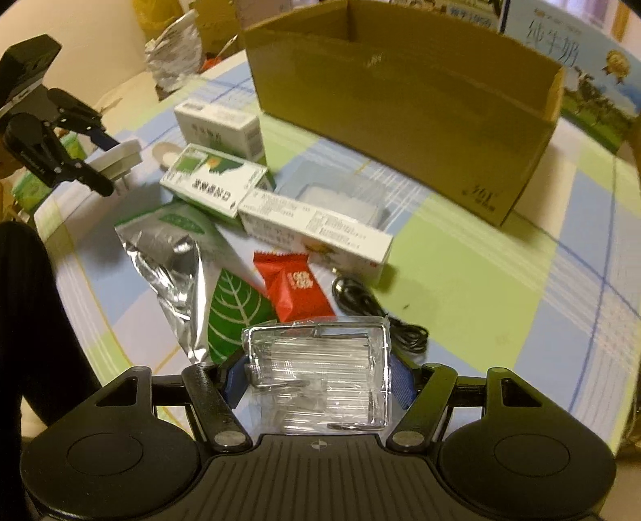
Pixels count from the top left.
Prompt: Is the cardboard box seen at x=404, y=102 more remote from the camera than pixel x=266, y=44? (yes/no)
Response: No.

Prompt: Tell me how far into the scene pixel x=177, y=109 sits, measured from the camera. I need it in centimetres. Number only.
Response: 29.2

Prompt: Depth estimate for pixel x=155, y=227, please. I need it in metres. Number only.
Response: 0.231

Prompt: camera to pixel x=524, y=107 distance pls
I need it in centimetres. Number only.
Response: 16.1

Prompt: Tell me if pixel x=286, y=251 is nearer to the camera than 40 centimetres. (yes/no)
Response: Yes.

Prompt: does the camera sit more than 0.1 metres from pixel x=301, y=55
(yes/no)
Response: Yes.

